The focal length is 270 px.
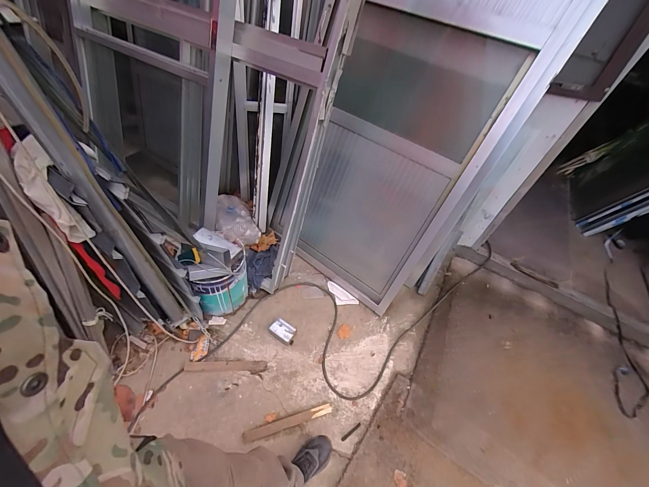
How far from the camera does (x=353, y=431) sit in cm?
117.4

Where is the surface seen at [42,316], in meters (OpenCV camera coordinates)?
(-0.177, 0.046, 0.170)

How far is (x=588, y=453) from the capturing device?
3.893 feet

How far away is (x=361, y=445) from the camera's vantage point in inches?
44.98

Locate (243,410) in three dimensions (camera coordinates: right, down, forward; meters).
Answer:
(-0.352, 0.724, 1.182)

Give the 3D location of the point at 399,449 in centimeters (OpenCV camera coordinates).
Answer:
(31.5, 86.5, 114.6)

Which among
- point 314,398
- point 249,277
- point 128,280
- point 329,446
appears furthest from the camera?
point 249,277

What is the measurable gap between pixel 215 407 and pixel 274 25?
2334 mm

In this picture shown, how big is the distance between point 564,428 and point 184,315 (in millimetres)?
1824

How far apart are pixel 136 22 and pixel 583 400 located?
289.6 centimetres

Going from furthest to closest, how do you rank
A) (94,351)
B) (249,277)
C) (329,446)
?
(249,277) → (329,446) → (94,351)

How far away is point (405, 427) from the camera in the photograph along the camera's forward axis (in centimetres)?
119.9

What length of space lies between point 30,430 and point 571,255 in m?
2.636

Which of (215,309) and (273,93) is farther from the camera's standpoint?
(273,93)

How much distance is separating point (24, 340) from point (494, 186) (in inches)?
69.00

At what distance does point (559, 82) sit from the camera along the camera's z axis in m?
1.024

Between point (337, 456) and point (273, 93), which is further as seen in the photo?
point (273, 93)

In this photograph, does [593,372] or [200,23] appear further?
[593,372]

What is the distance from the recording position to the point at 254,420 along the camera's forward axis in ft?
3.809

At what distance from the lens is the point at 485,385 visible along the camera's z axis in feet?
4.443

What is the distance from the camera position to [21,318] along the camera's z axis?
0.156 metres

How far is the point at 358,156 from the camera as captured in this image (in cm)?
141.5

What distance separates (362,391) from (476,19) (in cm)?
153.2
